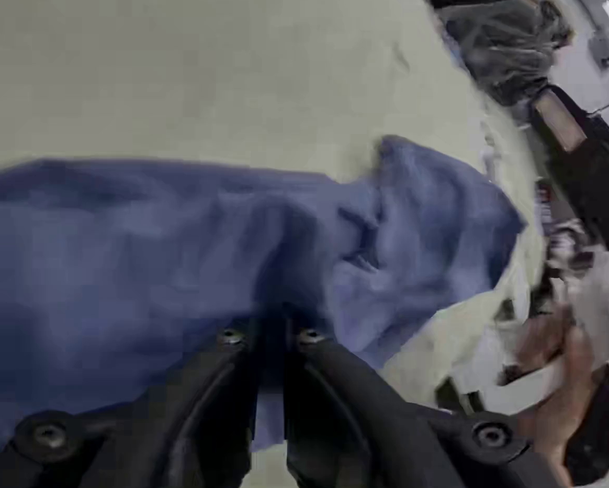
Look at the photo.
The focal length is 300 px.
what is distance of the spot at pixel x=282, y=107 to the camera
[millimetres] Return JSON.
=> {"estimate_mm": 180}
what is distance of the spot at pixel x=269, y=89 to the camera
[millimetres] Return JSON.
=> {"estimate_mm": 174}
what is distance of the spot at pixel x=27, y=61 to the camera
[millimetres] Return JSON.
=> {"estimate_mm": 78}
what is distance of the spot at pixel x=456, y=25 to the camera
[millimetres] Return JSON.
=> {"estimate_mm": 1135}
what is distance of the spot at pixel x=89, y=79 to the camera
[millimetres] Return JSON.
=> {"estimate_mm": 100}
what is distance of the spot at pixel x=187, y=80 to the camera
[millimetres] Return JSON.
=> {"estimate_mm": 136}
